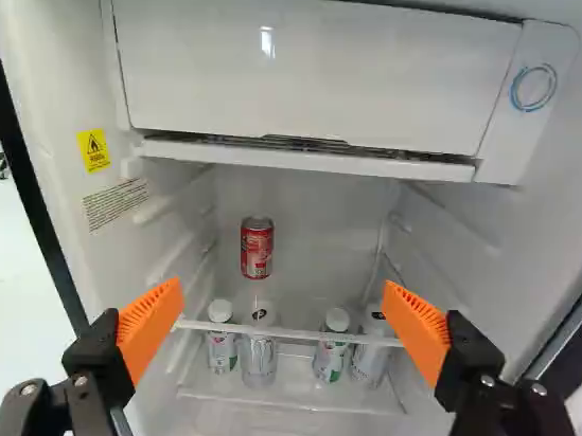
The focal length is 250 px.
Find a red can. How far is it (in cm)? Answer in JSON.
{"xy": [257, 247], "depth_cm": 42.8}
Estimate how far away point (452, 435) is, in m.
0.085
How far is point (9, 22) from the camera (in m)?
0.139
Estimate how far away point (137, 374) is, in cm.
12.4
